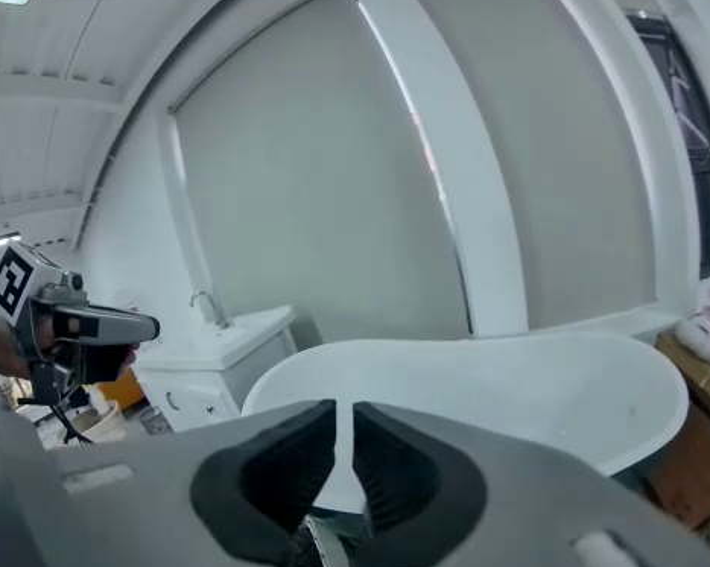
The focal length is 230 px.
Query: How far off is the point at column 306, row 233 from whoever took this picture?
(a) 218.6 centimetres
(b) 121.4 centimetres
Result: b
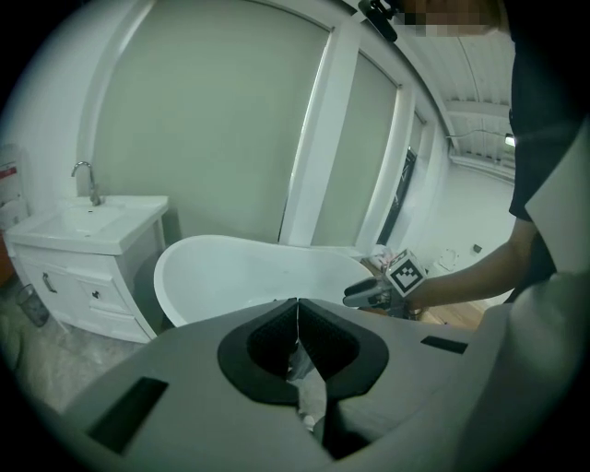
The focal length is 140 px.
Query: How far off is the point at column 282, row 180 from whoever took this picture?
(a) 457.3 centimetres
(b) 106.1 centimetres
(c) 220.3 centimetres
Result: b
